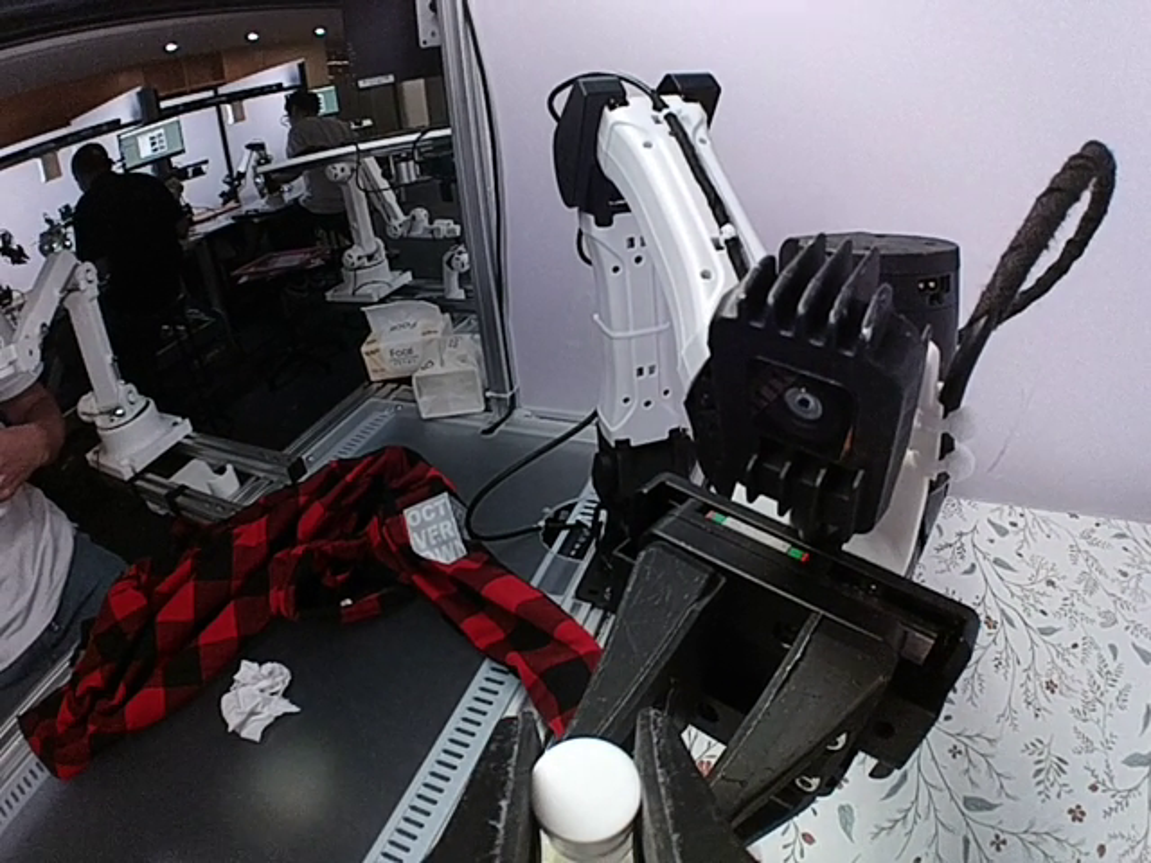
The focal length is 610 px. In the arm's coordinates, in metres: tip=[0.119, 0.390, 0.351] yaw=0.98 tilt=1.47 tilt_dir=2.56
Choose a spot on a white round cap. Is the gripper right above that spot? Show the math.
White round cap: pixel (585, 781)
Going straight down, the gripper lands: below the picture
Offset right in the picture ≈ 0.000 m
Offset up in the picture ≈ -0.014 m, ignoring height (the point only appears above the landing spot because of the viewpoint)
Picture right, in the arm's axes = (cos(yaw), sin(yaw)) = (cos(0.98), sin(0.98)) = (0.557, 0.830)
Picture up, in the arm's axes = (-sin(yaw), cos(yaw)) = (-0.830, 0.557)
Move = offset right × picture right + offset up × picture up = 0.000 × (0.557, 0.830) + (-0.014) × (-0.830, 0.557) = (0.012, -0.008) m
New position = tip + move = (0.119, 0.390) + (0.012, -0.008) = (0.131, 0.382) m
Length of the move = √(0.012² + (-0.008)²) = 0.014 m
Lined up (within 0.02 m)? 0.014 < 0.02, so yes
